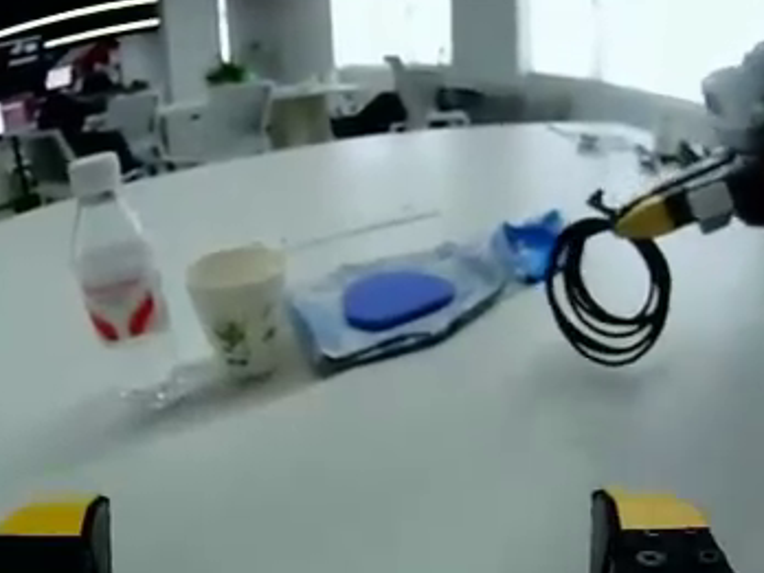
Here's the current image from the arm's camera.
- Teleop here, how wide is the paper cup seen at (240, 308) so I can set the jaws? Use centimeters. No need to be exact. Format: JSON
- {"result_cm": 6}
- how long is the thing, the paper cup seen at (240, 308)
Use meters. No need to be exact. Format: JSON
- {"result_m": 0.10}
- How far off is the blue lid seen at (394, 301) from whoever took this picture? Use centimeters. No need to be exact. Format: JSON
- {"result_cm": 40}
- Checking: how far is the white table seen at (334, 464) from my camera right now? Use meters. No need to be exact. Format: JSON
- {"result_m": 0.27}
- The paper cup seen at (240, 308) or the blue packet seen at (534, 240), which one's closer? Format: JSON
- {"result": "paper cup"}
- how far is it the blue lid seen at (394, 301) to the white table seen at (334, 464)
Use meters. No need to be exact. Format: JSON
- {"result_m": 0.18}
